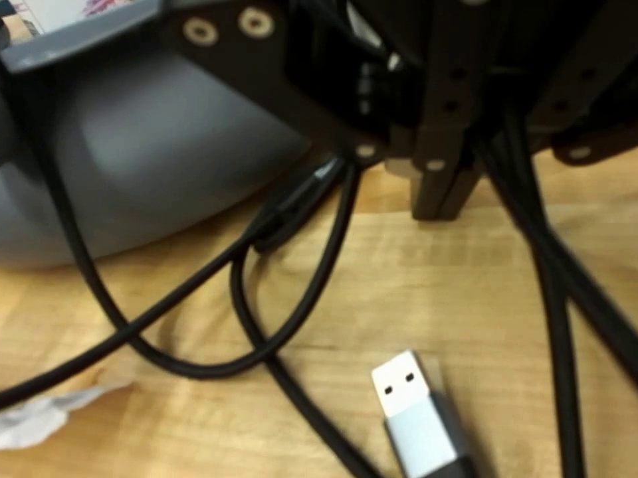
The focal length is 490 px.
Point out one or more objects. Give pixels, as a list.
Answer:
- black cable [266,352]
- tabletop [192,431]
- USB-A plug [418,419]

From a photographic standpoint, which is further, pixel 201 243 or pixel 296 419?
pixel 201 243

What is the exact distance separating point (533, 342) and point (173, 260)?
15.7 centimetres

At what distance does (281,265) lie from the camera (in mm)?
206

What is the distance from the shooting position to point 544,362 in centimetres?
14.9

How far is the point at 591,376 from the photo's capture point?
0.14 m

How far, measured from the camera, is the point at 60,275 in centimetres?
24.5

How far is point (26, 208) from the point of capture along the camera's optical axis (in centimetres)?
20.3

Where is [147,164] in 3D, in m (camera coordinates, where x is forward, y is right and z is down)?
(0.194, -0.067, -0.029)

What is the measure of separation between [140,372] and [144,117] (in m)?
0.10

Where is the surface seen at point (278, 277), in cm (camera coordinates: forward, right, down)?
(20.2, -1.7, 1.6)

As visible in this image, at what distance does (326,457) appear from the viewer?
152 millimetres

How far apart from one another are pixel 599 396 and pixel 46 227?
8.36 inches

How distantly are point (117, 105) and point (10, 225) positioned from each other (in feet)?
0.23

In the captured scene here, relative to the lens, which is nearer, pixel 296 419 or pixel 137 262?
pixel 296 419

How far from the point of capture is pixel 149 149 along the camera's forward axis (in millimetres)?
192

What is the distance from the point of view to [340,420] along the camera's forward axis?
6.20 inches
